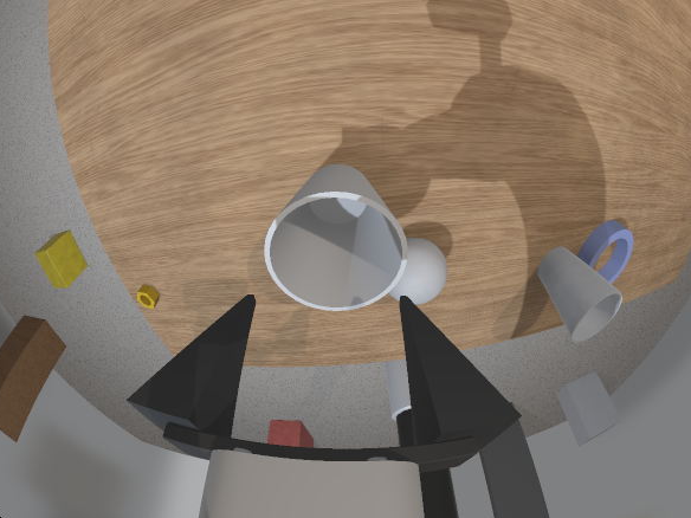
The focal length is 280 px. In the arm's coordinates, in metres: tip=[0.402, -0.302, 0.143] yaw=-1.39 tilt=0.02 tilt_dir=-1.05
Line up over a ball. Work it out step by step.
Ball: pixel (421, 272)
Spot straight below the gripper: (332, 199)
Offset right in the picture: about 0.066 m
Offset up in the picture: about -0.039 m
Picture right, in the arm's axes = (cos(yaw), sin(yaw)) = (cos(-1.39), sin(-1.39)) = (0.180, -0.984)
Picture up, in the arm's axes = (-sin(yaw), cos(yaw)) = (0.984, 0.180)
Move = offset right * picture right + offset up * picture up = 0.066 * (0.180, -0.984) + (-0.039) * (0.984, 0.180) = (-0.026, -0.072) m
New position = tip + move = (0.402, -0.302) + (-0.026, -0.072) = (0.376, -0.374) m
Length of the move = sqrt((-0.026)^2 + (-0.072)^2) = 0.077 m
Lined up to begin with (within 0.02 m)? 0.077 >= 0.02, so no
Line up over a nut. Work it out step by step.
Nut: pixel (149, 293)
Spot straight below the gripper: (332, 199)
Offset right in the picture: about -0.223 m
Offset up in the picture: about -0.105 m
Picture right, in the arm's axes = (cos(yaw), sin(yaw)) = (cos(-1.39), sin(-1.39)) = (0.180, -0.984)
Picture up, in the arm's axes = (-sin(yaw), cos(yaw)) = (0.984, 0.180)
Move = offset right * picture right + offset up * picture up = -0.223 * (0.180, -0.984) + (-0.105) * (0.984, 0.180) = (-0.143, 0.201) m
New position = tip + move = (0.402, -0.302) + (-0.143, 0.201) = (0.259, -0.101) m
Length of the move = sqrt((-0.143)^2 + 0.201^2) = 0.247 m
Lined up to begin with (within 0.02 m)? 0.247 >= 0.02, so no
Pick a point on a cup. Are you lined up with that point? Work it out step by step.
Cup: pixel (336, 243)
Spot straight below the gripper: (332, 199)
Offset right in the picture: about 0.002 m
Offset up in the picture: about -0.026 m
Picture right, in the arm's axes = (cos(yaw), sin(yaw)) = (cos(-1.39), sin(-1.39)) = (0.180, -0.984)
Picture up, in the arm's axes = (-sin(yaw), cos(yaw)) = (0.984, 0.180)
Move = offset right * picture right + offset up * picture up = 0.002 * (0.180, -0.984) + (-0.026) * (0.984, 0.180) = (-0.025, -0.007) m
New position = tip + move = (0.402, -0.302) + (-0.025, -0.007) = (0.377, -0.309) m
Length of the move = sqrt((-0.025)^2 + (-0.007)^2) = 0.026 m
Lined up (within 0.02 m)? 0.026 >= 0.02, so no
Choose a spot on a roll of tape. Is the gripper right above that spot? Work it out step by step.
Roll of tape: pixel (601, 241)
Spot straight below the gripper: (332, 199)
Offset right in the picture: about 0.308 m
Offset up in the picture: about -0.031 m
Picture right, in the arm's axes = (cos(yaw), sin(yaw)) = (cos(-1.39), sin(-1.39)) = (0.180, -0.984)
Picture up, in the arm's axes = (-sin(yaw), cos(yaw)) = (0.984, 0.180)
Move = offset right * picture right + offset up * picture up = 0.308 * (0.180, -0.984) + (-0.031) * (0.984, 0.180) = (0.025, -0.309) m
New position = tip + move = (0.402, -0.302) + (0.025, -0.309) = (0.427, -0.611) m
Length of the move = sqrt(0.025^2 + (-0.309)^2) = 0.310 m
Lined up (within 0.02 m)? 0.310 >= 0.02, so no
